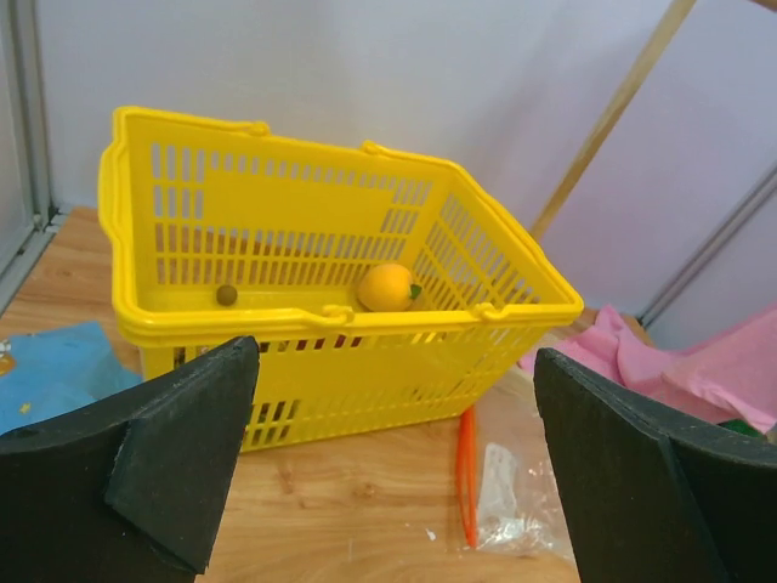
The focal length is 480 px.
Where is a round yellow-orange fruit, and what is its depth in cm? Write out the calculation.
Position in the image: (386, 288)
Edges: (358, 287), (419, 287)
Span in pixels = 419 - 358 = 61 px
True span ≈ 9.2 cm
Depth = focal length * true span / span in pixels = 480 * 9.2 / 61 = 72.4 cm
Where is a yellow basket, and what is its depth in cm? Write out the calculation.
Position in the image: (211, 203)
Edges: (316, 439), (352, 150)
Span in pixels = sqrt((352 - 316)^2 + (439 - 150)^2) = 291 px
True span ≈ 35.8 cm
Depth = focal length * true span / span in pixels = 480 * 35.8 / 291 = 59.1 cm
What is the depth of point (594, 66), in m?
0.70
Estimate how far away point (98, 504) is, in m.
0.07
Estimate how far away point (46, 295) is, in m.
0.57
